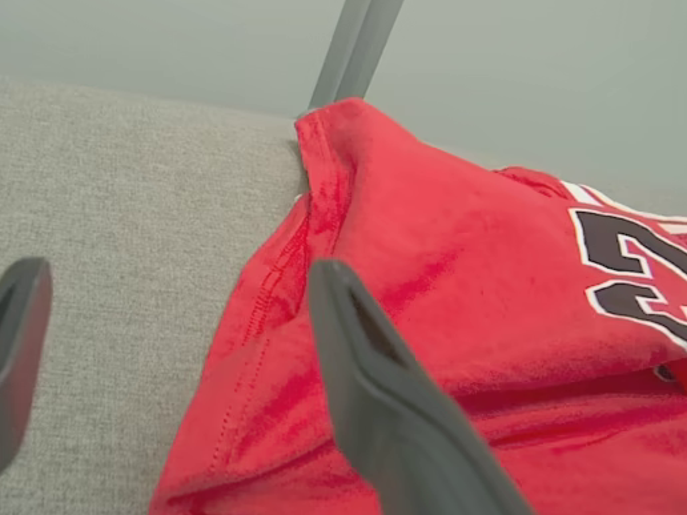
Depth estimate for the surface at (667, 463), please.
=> 268 mm
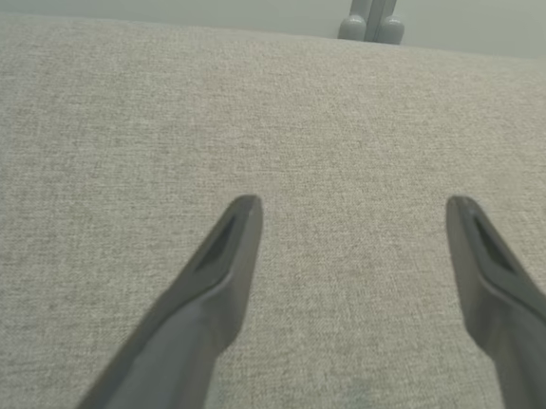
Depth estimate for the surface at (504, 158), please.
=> 241 mm
